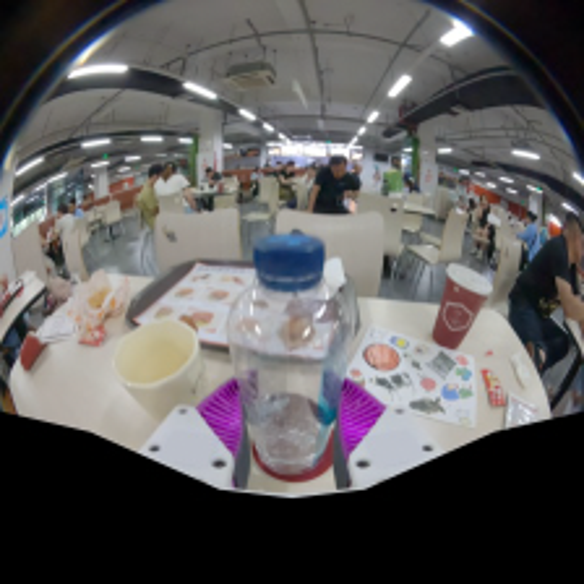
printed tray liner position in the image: <418, 379>
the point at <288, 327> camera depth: 0.082 m.
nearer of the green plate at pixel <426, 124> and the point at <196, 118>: Not found.
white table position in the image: <418, 319>
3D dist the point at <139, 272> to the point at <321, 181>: 2.485 m.
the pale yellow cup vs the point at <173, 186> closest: The pale yellow cup.
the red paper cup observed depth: 0.268 m.
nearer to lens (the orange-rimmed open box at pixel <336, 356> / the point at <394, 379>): No orange-rimmed open box visible.
